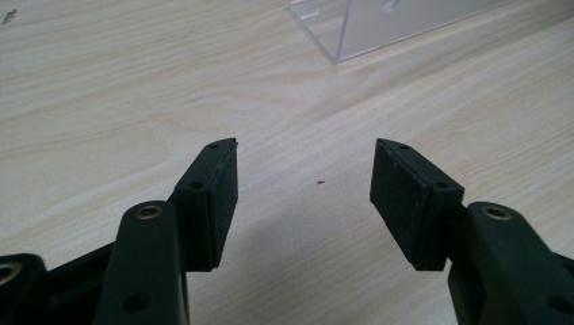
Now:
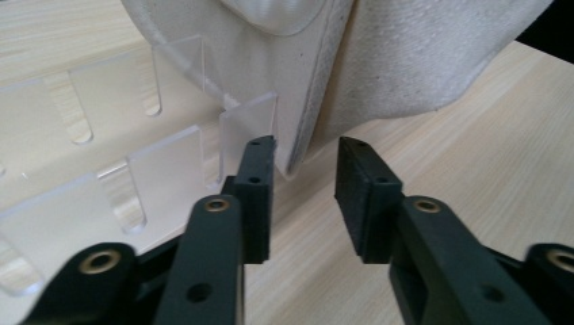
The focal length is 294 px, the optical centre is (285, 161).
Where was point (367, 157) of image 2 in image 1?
on the gripper
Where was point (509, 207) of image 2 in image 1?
out of view
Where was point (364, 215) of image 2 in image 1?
on the gripper
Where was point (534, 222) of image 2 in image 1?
out of view
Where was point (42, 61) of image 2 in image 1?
out of view
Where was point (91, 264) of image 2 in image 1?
on the gripper
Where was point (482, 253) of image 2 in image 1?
on the gripper
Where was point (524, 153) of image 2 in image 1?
out of view
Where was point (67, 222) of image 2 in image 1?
out of view
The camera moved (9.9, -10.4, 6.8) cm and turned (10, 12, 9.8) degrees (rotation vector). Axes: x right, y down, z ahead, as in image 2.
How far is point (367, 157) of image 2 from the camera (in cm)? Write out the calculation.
Same point in image 1: it moves with the camera, so can't triangulate
Depth by eye ≈ 9.7 cm
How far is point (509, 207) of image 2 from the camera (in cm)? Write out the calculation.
Same point in image 1: out of view, so can't triangulate
Depth by eye ≈ 19.3 cm
